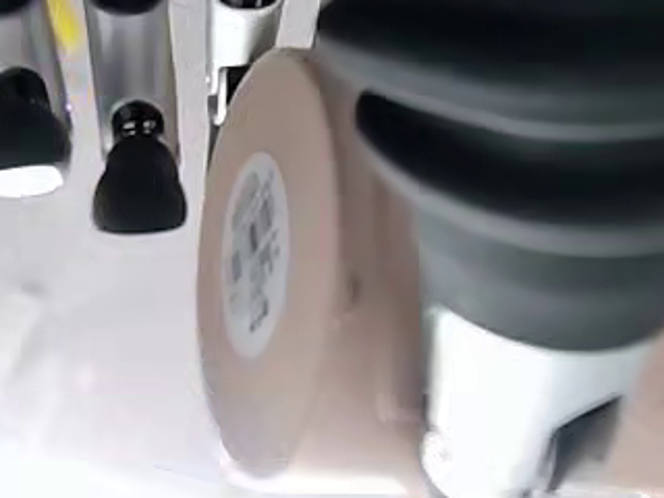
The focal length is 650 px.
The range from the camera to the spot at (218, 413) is 12 centimeters.
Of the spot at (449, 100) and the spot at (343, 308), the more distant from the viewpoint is the spot at (343, 308).
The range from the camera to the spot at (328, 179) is 9 centimeters.
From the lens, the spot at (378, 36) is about 6 centimeters away.
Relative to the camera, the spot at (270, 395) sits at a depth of 10 centimeters.
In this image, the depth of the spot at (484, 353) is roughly 8 centimeters.
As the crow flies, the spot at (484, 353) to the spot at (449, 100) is 3 centimeters.
